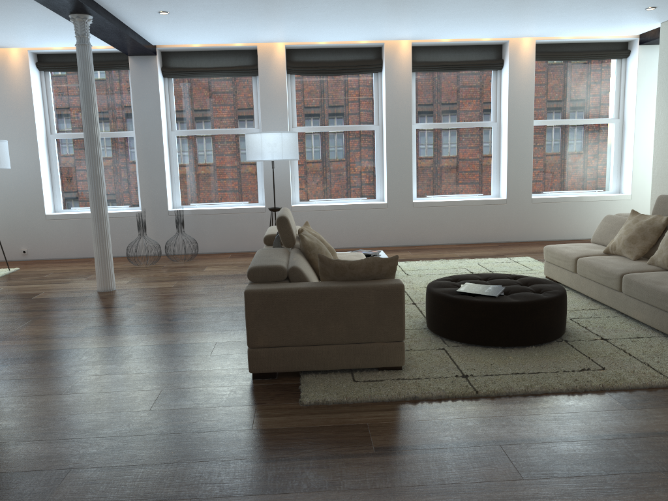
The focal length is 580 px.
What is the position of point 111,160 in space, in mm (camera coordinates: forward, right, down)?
(8783, -3372, -1372)

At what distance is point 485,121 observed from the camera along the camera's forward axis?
9023 mm

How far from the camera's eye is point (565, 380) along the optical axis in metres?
3.46

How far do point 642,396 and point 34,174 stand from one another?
8.23 metres

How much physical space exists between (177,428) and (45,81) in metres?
7.38

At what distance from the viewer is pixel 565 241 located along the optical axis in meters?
8.87

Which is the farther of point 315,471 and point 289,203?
point 289,203

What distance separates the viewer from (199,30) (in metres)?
7.26

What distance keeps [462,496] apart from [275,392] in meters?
1.42

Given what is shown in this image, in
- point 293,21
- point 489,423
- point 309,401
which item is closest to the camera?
point 489,423

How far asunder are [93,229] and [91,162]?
2.34ft

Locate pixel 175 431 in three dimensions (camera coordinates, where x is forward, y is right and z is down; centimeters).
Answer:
(299, -82, 94)

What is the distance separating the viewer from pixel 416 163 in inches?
356

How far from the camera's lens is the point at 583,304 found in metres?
5.14

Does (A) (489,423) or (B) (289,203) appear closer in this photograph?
(A) (489,423)

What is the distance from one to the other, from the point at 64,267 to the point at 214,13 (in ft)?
13.1

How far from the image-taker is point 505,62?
8.69 m

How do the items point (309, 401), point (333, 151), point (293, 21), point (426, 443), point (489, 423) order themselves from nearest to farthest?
point (426, 443) → point (489, 423) → point (309, 401) → point (293, 21) → point (333, 151)

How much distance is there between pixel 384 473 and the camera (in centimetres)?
254

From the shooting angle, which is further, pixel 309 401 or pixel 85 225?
pixel 85 225

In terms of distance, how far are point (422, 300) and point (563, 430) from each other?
265cm

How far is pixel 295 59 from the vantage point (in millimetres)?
8653

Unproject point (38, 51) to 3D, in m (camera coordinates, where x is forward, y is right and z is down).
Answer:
(8.22, -4.20, -2.83)
